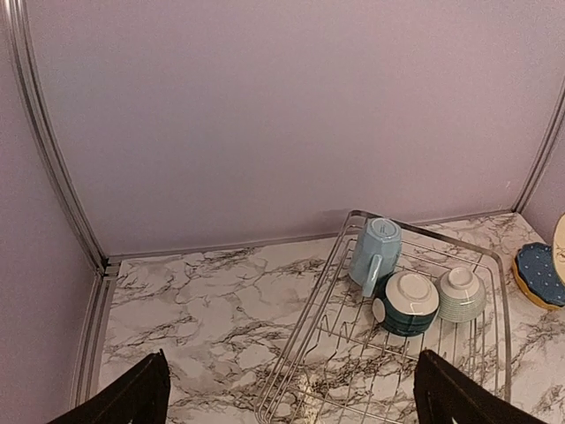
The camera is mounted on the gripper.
camera to the teal bowl at (x=408, y=303) distance pls Answer: Judging by eye, the teal bowl at (x=408, y=303) is 16.2 inches from the camera.
how far is the grey-green bowl at (x=461, y=294) from the pale blue mug at (x=375, y=252) in real life Answer: The segment joining the pale blue mug at (x=375, y=252) and the grey-green bowl at (x=461, y=294) has a length of 6.6 inches.
Q: distance between the spot at (x=497, y=316) and the spot at (x=59, y=230)? Answer: Measured point to point, the spot at (x=497, y=316) and the spot at (x=59, y=230) are 34.4 inches apart.
Which object lies further away from the lens, the spot at (x=358, y=179) or the grey-green bowl at (x=461, y=294)? Answer: As for the spot at (x=358, y=179) and the grey-green bowl at (x=461, y=294), the farther away is the spot at (x=358, y=179).
Identify whichever of the spot at (x=487, y=116) and the spot at (x=129, y=18) lies farther from the camera. Answer: Checking the spot at (x=487, y=116) against the spot at (x=129, y=18), the farther from the camera turns out to be the spot at (x=487, y=116).
Distance between the spot at (x=129, y=18) and the teal bowl at (x=408, y=303) please Answer: The straight-line distance between the spot at (x=129, y=18) and the teal bowl at (x=408, y=303) is 23.6 inches.
Find the distance between the spot at (x=358, y=179) and the spot at (x=453, y=135). Answer: The spot at (x=453, y=135) lies at a distance from the spot at (x=358, y=179) of about 9.5 inches.
distance camera the pale blue mug at (x=375, y=252) Answer: In this image, the depth of the pale blue mug at (x=375, y=252) is roughly 18.0 inches.
